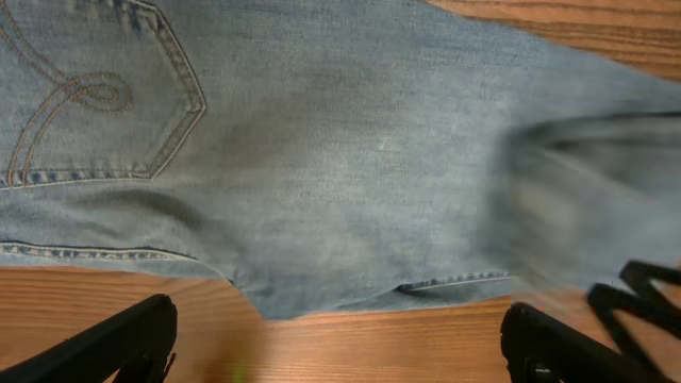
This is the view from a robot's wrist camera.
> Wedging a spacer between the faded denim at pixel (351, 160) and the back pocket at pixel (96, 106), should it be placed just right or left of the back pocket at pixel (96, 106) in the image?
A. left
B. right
B. right
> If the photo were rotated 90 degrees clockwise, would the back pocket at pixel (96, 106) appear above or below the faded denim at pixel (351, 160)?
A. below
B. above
B. above
